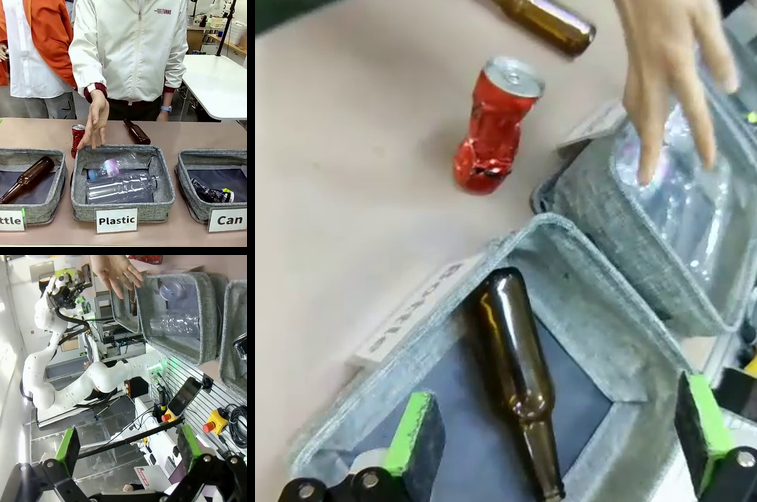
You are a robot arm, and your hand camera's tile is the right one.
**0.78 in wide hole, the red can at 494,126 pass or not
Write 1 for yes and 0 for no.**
0

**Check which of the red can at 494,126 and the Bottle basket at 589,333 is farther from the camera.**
The Bottle basket.

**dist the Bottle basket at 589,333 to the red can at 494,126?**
Roughly 20.6 cm.

